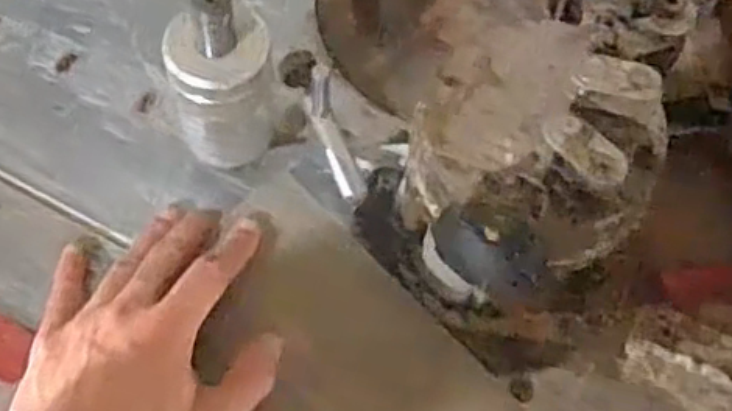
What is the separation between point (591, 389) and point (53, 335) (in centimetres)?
28.4

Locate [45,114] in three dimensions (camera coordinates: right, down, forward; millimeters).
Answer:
(-196, -56, 568)

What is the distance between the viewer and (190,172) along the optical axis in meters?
0.56

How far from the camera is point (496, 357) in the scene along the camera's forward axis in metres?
0.52

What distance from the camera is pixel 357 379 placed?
509 mm

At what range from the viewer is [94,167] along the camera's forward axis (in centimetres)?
55.5

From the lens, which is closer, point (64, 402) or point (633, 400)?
point (64, 402)

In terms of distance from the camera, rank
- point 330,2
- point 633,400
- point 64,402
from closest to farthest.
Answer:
point 64,402
point 633,400
point 330,2

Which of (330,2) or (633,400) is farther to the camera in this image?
(330,2)

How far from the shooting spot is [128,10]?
60.6 cm

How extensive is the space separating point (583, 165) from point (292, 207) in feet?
0.66

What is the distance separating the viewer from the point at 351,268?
544 mm

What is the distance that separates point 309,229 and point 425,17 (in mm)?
170

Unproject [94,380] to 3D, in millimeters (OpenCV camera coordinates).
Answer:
(-126, 81, 443)

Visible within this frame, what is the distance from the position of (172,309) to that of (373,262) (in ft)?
0.43

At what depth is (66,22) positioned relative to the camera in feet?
1.97

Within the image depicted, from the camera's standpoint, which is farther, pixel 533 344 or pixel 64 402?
pixel 533 344

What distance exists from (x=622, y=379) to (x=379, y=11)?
0.892 ft

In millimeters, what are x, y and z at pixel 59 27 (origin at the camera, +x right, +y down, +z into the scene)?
(-199, -116, 597)

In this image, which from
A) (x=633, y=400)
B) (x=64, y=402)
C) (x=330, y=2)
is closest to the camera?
(x=64, y=402)

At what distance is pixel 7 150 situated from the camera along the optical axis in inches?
22.04

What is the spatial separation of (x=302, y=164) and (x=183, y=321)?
0.14m

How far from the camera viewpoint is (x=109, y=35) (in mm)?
596
